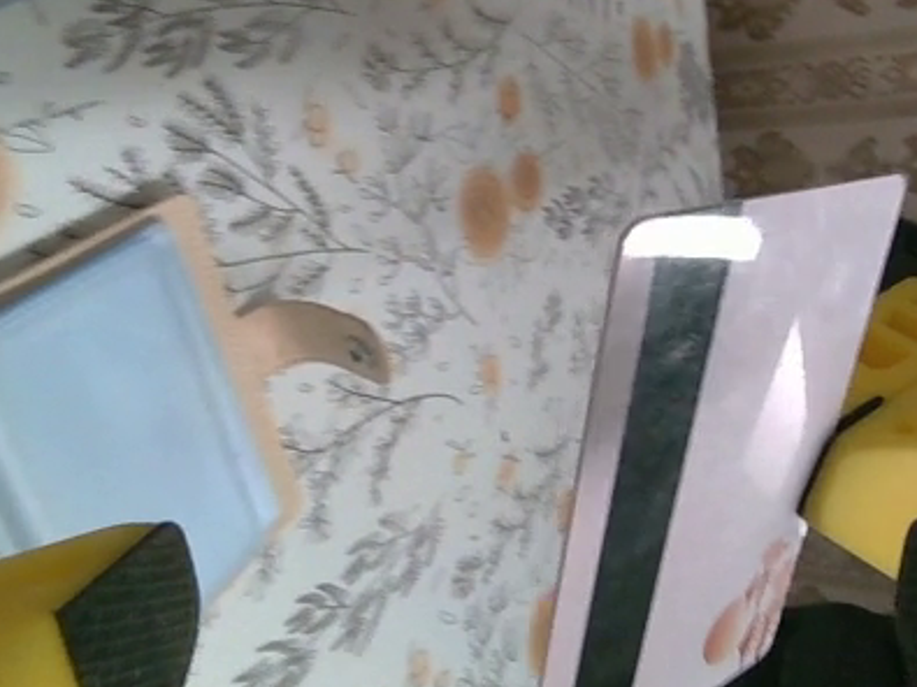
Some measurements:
> left or right to line up w/ the pale pink credit card at column 730, row 442? Answer in a sentence.
Relative to the end effector, the pale pink credit card at column 730, row 442 falls on the right.
> What is the depth gap between the gripper fingertips and the pale pink credit card at column 730, row 442, along the approach direction only (millimetres)? Answer in a sentence.
Only counting the approach direction, the pale pink credit card at column 730, row 442 is forward of the fingertip plane by 21 millimeters.
